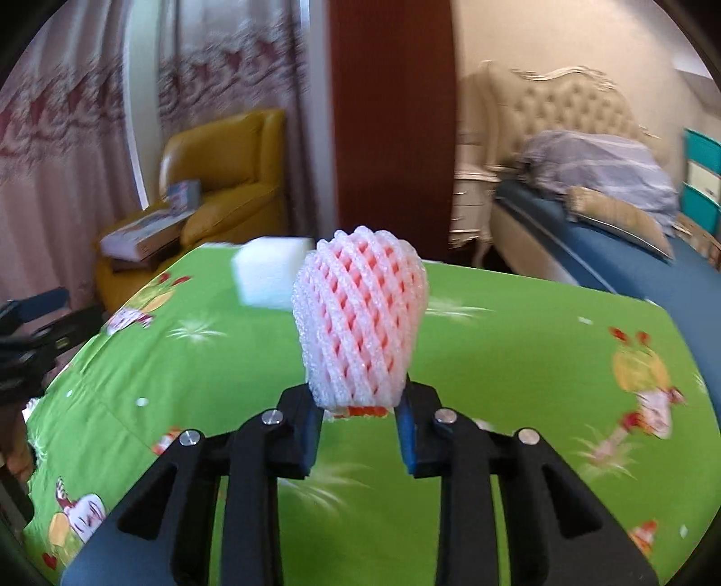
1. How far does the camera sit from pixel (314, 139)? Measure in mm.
1213 millimetres
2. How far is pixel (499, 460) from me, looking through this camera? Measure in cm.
6.1 centimetres
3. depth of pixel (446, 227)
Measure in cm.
60.8 centimetres
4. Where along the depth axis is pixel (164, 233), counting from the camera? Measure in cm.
90.5 centimetres
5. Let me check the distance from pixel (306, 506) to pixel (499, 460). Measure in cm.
13.2 centimetres
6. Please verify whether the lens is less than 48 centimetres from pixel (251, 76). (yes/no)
No
